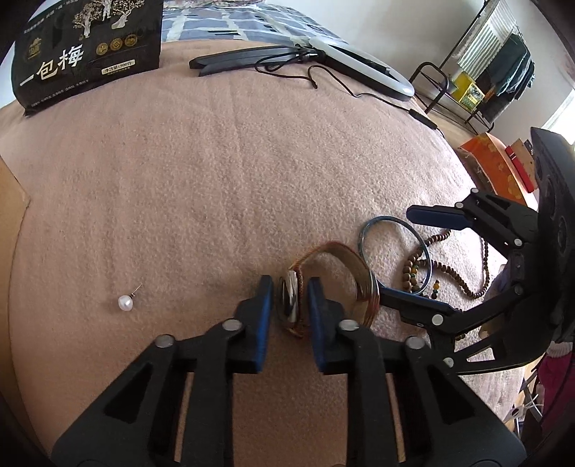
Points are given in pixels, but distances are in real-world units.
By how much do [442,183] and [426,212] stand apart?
0.13 m

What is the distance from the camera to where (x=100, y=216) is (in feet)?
0.34

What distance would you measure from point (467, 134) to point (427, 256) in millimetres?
2586

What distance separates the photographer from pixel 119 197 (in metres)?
0.12

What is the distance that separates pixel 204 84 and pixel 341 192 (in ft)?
0.60

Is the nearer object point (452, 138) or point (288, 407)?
point (288, 407)

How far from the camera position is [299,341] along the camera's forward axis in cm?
11.1

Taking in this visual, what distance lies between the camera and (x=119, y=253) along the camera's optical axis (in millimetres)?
101

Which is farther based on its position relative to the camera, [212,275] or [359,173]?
[359,173]

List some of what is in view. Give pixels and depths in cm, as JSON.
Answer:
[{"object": "watch", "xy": [291, 301], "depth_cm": 10.6}]

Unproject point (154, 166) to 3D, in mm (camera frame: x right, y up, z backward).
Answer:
(-95, 43, -133)

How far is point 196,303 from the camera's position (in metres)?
0.10

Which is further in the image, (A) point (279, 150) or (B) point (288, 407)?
(A) point (279, 150)

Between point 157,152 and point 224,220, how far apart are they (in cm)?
7.8

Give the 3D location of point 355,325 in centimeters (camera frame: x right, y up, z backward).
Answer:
(2.6, -3.8, -7.5)

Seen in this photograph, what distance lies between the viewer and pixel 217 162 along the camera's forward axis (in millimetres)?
149

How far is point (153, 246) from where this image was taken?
0.362ft

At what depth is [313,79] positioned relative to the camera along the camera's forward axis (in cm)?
26.0
